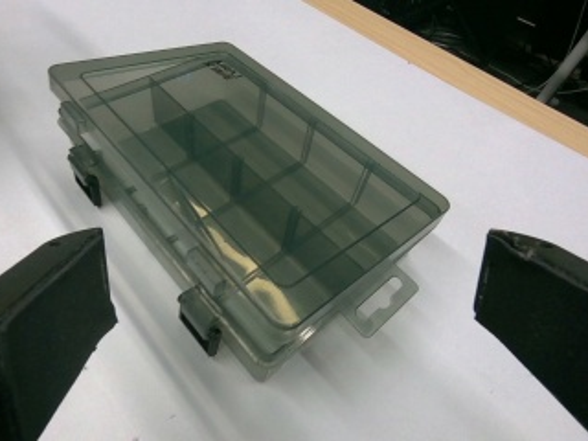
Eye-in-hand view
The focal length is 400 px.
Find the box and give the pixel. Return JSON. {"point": [245, 195]}
